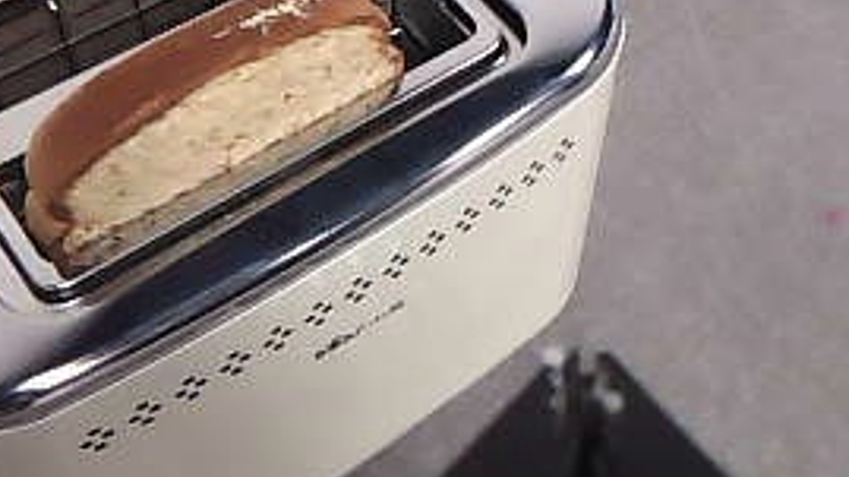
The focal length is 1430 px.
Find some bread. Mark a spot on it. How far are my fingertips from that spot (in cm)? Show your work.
Where the fingertips would meet: at (582, 402), depth ~ 13.3 cm
Bread: at (225, 96), depth ~ 36.3 cm
Forward = object depth - fingertip depth = 36.3 - 13.3 = 23.0 cm
Right of the fingertips ~ -9.0 cm
Down from the fingertips ~ -3.1 cm
Straight-line distance = sqrt(forward**2 + right**2 + down**2) = sqrt(23.0**2 + (-9.0)**2 + (-3.1)**2) = 24.9 cm
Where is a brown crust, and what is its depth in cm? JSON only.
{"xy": [140, 86], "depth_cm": 35.6}
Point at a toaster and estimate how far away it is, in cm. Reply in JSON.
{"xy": [93, 428], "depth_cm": 38.2}
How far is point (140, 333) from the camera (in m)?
0.373
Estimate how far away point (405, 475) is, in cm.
54.5
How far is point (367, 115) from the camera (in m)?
0.418
